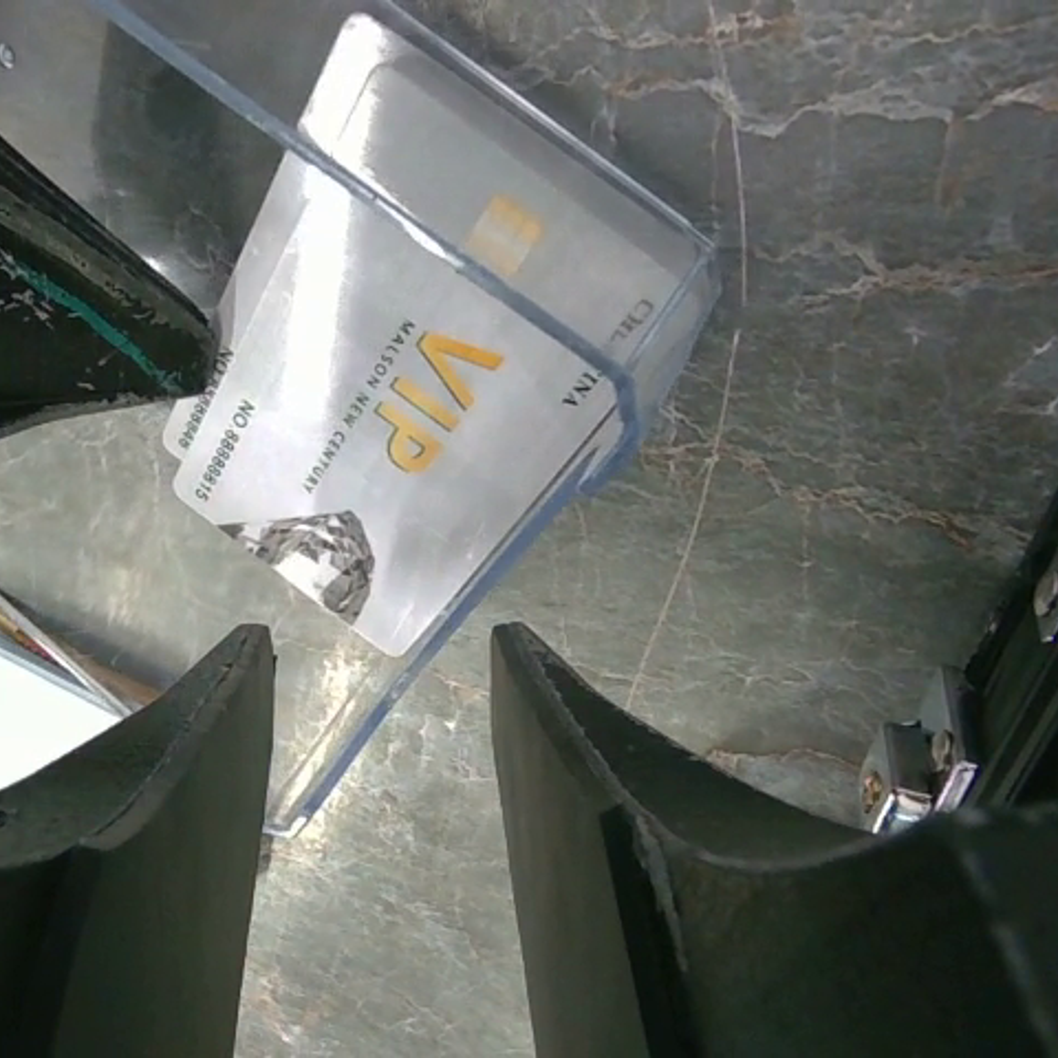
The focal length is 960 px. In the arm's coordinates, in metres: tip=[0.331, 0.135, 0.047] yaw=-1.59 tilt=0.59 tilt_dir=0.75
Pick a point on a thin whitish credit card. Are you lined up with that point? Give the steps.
Thin whitish credit card: at (384, 435)
Where the gripper would land: (447, 565)
Error right in the image: about -0.010 m
Error up in the image: about 0.024 m
Image right, in the arm's axes = (cos(yaw), sin(yaw)) = (cos(-1.59), sin(-1.59)) = (-0.019, -1.000)
Image up, in the arm's axes = (-sin(yaw), cos(yaw)) = (1.000, -0.019)
Move = error right * image right + error up * image up = -0.010 * (-0.019, -1.000) + 0.024 * (1.000, -0.019) = (0.024, 0.010) m
Target = tip + move = (0.331, 0.135) + (0.024, 0.010) = (0.355, 0.145) m
Distance to move = sqrt(0.024^2 + 0.010^2) = 0.026 m
Lined up (within 0.02 m)? 0.026 >= 0.02, so no
